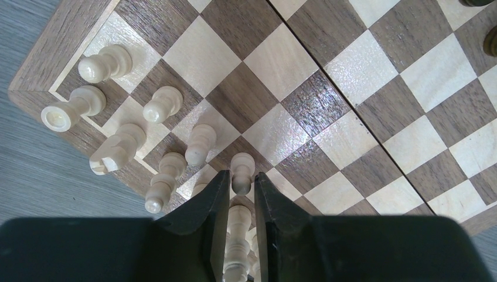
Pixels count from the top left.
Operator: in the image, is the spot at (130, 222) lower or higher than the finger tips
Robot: lower
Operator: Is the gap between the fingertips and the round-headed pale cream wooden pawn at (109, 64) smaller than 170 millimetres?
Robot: yes
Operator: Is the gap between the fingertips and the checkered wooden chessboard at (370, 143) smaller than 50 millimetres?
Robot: no
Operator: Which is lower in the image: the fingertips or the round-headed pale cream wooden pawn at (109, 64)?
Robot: the fingertips
